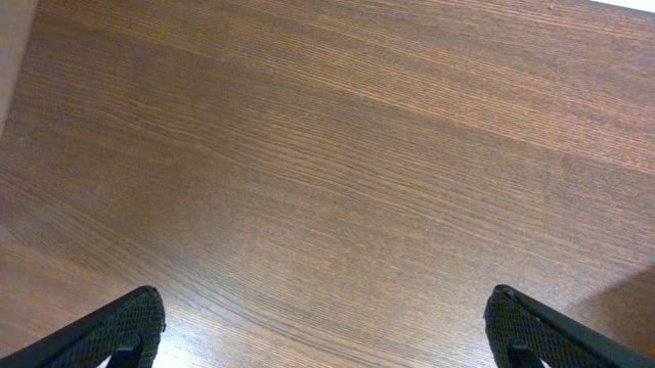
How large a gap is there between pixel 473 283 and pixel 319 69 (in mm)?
277

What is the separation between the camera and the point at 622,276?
0.318m

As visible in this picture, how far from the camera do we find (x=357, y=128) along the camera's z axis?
1.169 ft

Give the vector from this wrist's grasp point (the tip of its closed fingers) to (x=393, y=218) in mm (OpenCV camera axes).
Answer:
(68, 1, 253)

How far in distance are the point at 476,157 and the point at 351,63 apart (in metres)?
0.165

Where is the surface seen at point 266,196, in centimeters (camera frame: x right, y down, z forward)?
(-6.9, 1.3, 36.6)

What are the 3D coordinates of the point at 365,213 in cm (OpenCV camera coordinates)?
(3.9, 3.0, 35.2)

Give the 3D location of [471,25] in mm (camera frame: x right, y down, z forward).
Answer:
(149, -167, 345)

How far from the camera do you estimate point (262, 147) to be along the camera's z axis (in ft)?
1.211

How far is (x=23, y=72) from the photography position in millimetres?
414

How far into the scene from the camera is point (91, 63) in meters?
0.402

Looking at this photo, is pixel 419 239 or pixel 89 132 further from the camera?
pixel 89 132

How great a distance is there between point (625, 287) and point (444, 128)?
0.758ft

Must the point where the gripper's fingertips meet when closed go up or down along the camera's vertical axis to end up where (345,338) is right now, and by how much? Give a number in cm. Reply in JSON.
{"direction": "down", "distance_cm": 12.9}

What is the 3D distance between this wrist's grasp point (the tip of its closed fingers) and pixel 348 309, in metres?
0.274

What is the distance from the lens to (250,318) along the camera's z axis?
0.364 metres

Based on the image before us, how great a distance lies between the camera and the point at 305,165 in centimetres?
36.2

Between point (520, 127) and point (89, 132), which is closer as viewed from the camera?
point (520, 127)

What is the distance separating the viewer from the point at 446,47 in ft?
1.139

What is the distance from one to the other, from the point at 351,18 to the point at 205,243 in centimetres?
29.8

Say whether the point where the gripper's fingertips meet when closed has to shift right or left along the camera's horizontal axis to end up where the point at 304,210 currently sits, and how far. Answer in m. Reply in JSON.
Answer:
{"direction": "left", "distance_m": 0.026}

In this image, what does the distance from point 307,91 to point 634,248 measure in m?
0.361

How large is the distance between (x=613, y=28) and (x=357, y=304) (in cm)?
37.8

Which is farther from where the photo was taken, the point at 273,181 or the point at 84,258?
the point at 84,258

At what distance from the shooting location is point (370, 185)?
0.352 m
